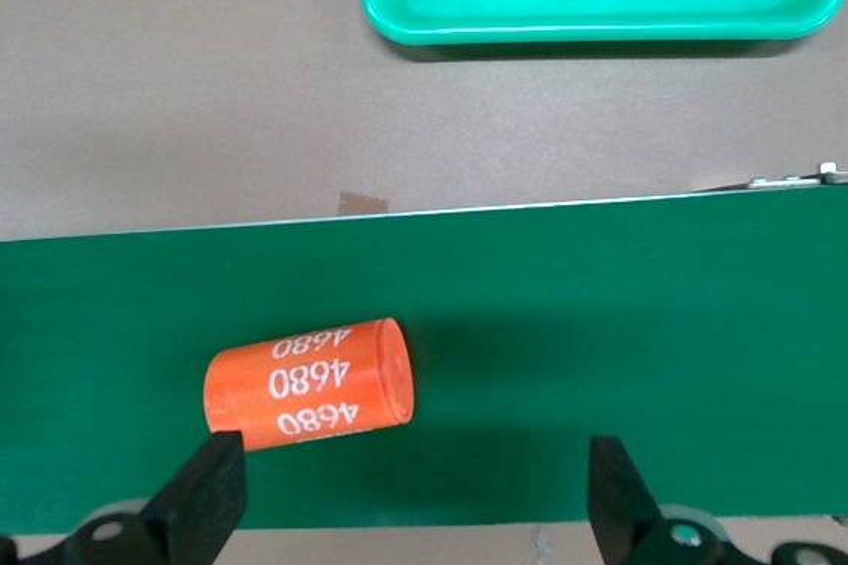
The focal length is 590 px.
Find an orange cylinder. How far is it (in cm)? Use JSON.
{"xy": [332, 381], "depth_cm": 22.5}
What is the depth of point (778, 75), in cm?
32.5
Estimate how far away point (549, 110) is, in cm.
33.5
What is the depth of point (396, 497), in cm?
27.8
